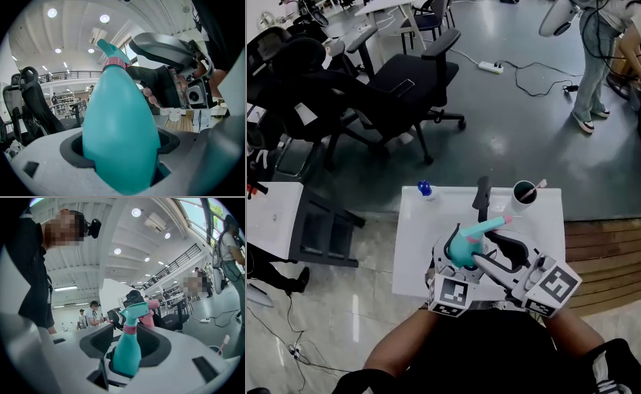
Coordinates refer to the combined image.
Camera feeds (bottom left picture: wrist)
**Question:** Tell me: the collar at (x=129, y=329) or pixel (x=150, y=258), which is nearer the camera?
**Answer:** When the collar at (x=129, y=329) and pixel (x=150, y=258) are compared by distance to the camera, the closer is the collar at (x=129, y=329).

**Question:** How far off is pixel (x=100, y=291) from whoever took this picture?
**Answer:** Relative to the camera, pixel (x=100, y=291) sits at a depth of 331 centimetres.

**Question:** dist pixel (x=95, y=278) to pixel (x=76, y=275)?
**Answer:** The 3D distance between pixel (x=95, y=278) and pixel (x=76, y=275) comes to 90 centimetres.

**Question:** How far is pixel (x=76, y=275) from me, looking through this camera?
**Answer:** From the lens, pixel (x=76, y=275) is about 195 centimetres away.

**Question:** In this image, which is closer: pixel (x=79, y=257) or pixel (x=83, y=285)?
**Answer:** Measured from the camera, the closer of pixel (x=79, y=257) and pixel (x=83, y=285) is pixel (x=79, y=257).

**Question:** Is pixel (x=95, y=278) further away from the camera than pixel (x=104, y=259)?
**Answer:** yes

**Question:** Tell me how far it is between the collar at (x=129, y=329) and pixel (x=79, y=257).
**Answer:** From the collar at (x=129, y=329) to pixel (x=79, y=257) it is 224 centimetres.

